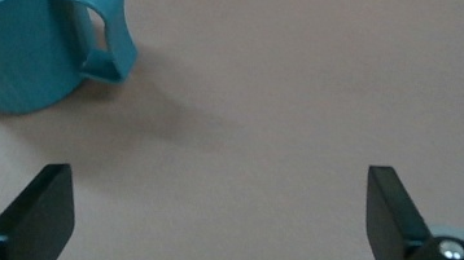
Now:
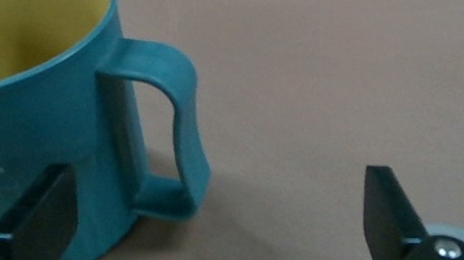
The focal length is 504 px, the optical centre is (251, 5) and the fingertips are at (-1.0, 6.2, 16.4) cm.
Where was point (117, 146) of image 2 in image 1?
[66, 35]
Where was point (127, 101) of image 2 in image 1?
[74, 5]
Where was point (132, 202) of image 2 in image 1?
[80, 68]
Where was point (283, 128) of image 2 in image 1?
[202, 17]
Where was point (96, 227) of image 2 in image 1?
[52, 83]
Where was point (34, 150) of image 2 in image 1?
[5, 44]
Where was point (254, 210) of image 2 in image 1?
[170, 78]
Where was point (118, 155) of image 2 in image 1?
[67, 41]
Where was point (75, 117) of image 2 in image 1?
[33, 22]
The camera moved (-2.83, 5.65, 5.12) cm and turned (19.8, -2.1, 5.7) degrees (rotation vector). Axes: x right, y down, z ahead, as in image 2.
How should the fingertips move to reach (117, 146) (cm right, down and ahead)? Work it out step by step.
In image 1: (66, 35)
Lens distortion: small
Corrected for the turn = (66, 35) rotated by (-19.8, 2.1, -5.7) degrees = (84, 239)
Parallax in y = 239 - 146 = 93 px
Pixels from centre = 239 - 5 = 234 px
Depth = (focal length * move down - pixels from centre * move ahead) / parallax = (504 * 5.65 - 234 * 5.12) / 93 = (2847.6 - 1198.08) / 93 = 1649.52 / 93 = 17.7 cm
Right of the camera = (x - centre x) * depth / focal length = (117 - 251) * 17.7 / 504 = -4.7 cm
Down from the camera = (y - centre y) * depth / focal length = (146 - 5) * 17.7 / 504 = 5.0 cm
From the fingertips = (right, down, depth) - fingertips = (-4.7, 5.0, 17.7) - (-1.0, 6.2, 16.4) = (-3.7, -1.2, 1.3) cm
If I closed now, would that point be between the fingertips? maybe
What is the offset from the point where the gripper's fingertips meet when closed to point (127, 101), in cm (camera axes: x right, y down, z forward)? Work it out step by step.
In image 1: (74, 5)
Lens distortion: small
Corrected for the turn = (74, 5) rotated by (-19.8, 2.1, -5.7) degrees = (93, 203)
Parallax in y = 203 - 101 = 102 px
Pixels from centre = 203 - 5 = 198 px
Depth = (focal length * move down - pixels from centre * move ahead) / parallax = (504 * 5.65 - 198 * 5.12) / 102 = (2847.6 - 1013.76) / 102 = 1833.84 / 102 = 18.0 cm
Right of the camera = (x - centre x) * depth / focal length = (127 - 251) * 18.0 / 504 = -4.4 cm
Down from the camera = (y - centre y) * depth / focal length = (101 - 5) * 18.0 / 504 = 3.4 cm
From the fingertips = (right, down, depth) - fingertips = (-4.4, 3.4, 18.0) - (-1.0, 6.2, 16.4) = (-3.4, -2.8, 1.6) cm
If I closed now, would that point be between the fingertips? no
